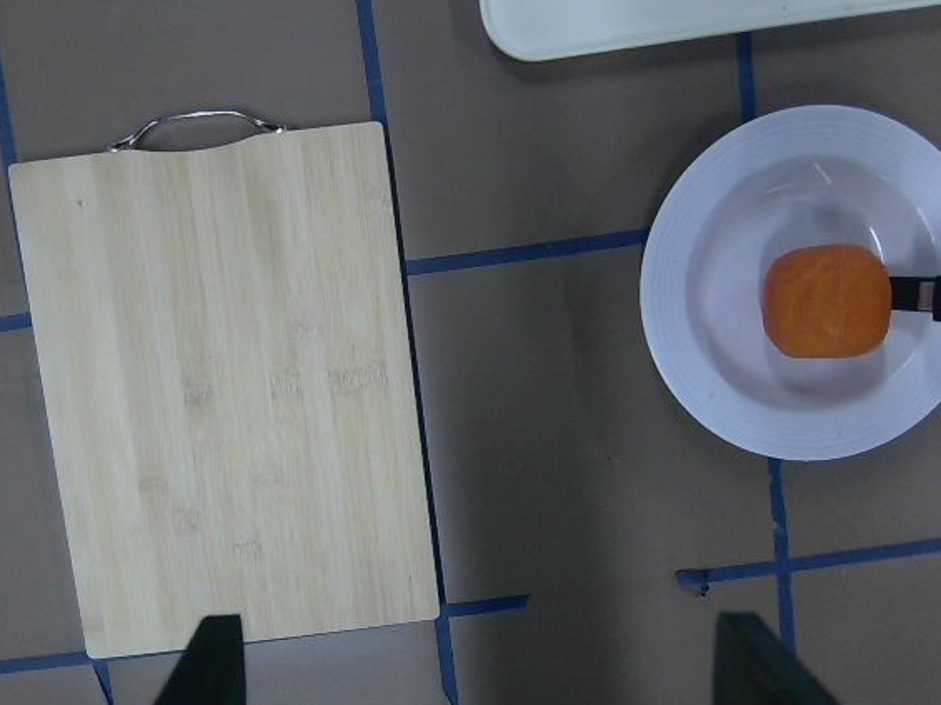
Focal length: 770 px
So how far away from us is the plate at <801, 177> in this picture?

Roughly 49.3 cm

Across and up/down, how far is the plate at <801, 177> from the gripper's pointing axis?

Right by 23.3 cm / up by 13.3 cm

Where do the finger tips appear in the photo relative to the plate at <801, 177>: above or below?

Below

